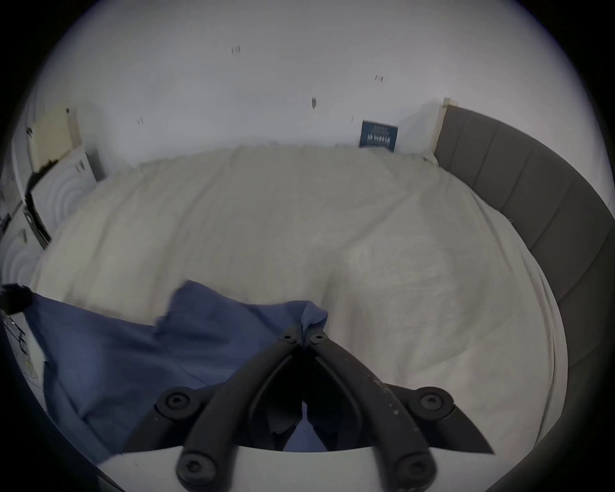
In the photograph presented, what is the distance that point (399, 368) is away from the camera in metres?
0.151

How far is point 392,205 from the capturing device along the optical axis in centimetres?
34.0

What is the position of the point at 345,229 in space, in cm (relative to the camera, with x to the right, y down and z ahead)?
(6.0, -2.8, 28.8)

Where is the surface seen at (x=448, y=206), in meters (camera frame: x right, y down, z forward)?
(0.337, -0.095, 0.345)

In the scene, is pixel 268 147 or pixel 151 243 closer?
pixel 151 243

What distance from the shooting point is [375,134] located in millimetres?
708

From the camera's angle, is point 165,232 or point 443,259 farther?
point 165,232

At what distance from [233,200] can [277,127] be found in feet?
1.850

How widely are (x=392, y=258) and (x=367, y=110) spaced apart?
0.742 m

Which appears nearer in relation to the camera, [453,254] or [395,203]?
[453,254]

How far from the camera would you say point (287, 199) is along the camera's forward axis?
352 millimetres

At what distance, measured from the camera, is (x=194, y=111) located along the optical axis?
604 mm

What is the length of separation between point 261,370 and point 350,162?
1.882ft

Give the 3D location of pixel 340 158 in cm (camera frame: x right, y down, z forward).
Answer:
(10.8, -29.2, 55.2)

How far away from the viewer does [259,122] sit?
0.681 meters

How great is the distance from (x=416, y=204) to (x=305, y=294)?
30.9 cm

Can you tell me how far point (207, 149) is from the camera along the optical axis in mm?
748

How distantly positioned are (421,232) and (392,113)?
69.7cm

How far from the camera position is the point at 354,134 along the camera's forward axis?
2.356 ft

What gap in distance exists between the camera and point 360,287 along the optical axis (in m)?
0.218

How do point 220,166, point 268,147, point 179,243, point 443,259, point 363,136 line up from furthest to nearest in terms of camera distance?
point 363,136 → point 268,147 → point 220,166 → point 179,243 → point 443,259

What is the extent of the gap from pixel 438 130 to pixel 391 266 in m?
0.815

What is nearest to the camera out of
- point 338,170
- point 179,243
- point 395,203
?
point 179,243
